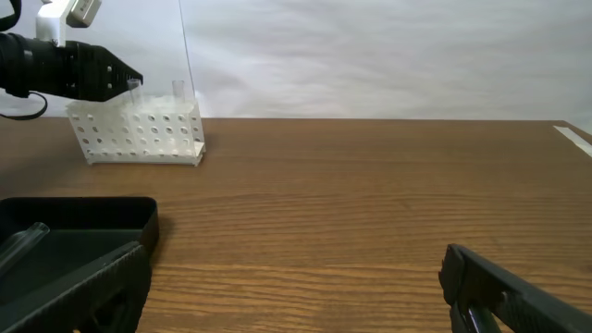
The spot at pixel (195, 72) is 9.4 centimeters above the table.
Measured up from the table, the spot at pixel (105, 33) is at 16.5 centimeters.
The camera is 25.6 centimeters above the table.
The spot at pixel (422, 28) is 17.6 centimeters above the table.
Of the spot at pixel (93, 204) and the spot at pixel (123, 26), the spot at pixel (123, 26) is higher.
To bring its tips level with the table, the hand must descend 17.7 centimeters.
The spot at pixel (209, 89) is 6.2 centimeters above the table.
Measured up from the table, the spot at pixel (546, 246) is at 0.0 centimeters.
